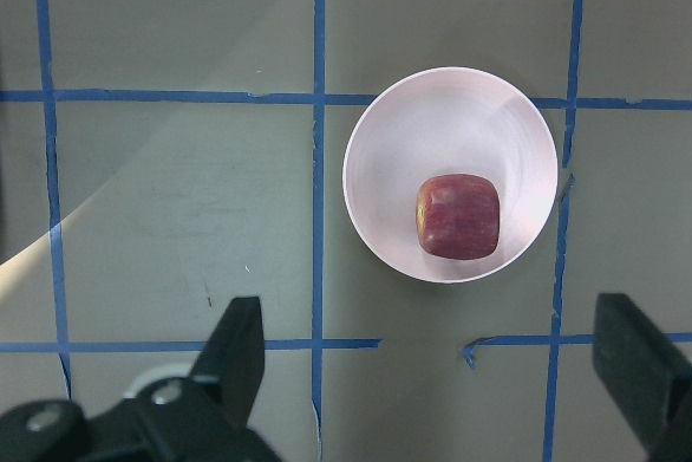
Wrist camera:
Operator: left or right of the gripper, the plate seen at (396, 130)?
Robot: My answer: left.
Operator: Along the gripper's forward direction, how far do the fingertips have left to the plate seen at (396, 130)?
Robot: 355 mm from the fingertips.
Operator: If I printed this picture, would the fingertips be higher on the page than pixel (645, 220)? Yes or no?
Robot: No.
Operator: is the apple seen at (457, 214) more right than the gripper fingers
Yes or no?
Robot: yes
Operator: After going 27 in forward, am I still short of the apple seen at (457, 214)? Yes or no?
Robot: no
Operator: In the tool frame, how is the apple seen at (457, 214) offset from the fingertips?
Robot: It's 39 mm right, 51 mm down and 285 mm forward.
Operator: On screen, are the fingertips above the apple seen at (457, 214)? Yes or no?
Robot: No.
